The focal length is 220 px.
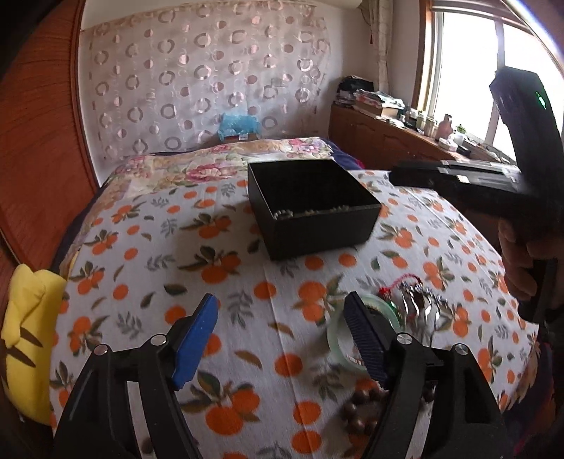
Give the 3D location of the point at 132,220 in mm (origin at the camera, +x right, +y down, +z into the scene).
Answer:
(-220, -29, 263)

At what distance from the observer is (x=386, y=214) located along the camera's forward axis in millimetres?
310

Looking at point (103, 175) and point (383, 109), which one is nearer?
point (383, 109)

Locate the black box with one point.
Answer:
(312, 206)

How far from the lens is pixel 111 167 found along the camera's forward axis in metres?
1.54

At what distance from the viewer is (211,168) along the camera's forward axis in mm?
1056

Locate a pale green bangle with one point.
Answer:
(335,335)

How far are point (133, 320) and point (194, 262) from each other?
0.09m

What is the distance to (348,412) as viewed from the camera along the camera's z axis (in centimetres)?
11.2

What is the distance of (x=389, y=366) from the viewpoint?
6.2 cm

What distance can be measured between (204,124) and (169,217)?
72.56 inches

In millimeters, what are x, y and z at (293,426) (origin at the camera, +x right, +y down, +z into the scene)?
(8, 132, 112)

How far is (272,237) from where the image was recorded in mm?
204

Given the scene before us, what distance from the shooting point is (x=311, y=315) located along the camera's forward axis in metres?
0.18

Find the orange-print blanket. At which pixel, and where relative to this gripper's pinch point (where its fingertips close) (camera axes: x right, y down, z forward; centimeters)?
[159, 247], offset (-14.6, -2.7, 10.0)

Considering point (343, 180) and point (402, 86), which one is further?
point (402, 86)

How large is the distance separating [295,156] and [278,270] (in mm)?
1132

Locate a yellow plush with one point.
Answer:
[28, 335]

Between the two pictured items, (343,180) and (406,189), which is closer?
(343,180)

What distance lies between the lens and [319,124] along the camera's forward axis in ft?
6.62

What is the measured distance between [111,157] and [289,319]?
2.25m
